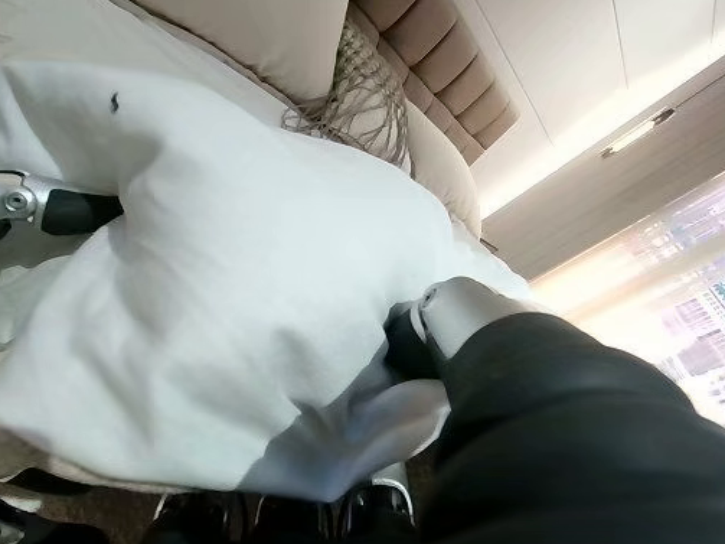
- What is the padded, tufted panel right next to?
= The pillows and the pale wall
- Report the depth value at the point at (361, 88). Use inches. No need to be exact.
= 46
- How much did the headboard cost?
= The photo doesn't show its price, so I can't tell.
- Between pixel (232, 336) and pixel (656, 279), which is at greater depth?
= pixel (656, 279)
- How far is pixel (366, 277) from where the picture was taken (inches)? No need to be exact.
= 4
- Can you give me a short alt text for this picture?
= Robotic grippers hold a white pillow or piece of bedding over a bed in a bright bedroom.
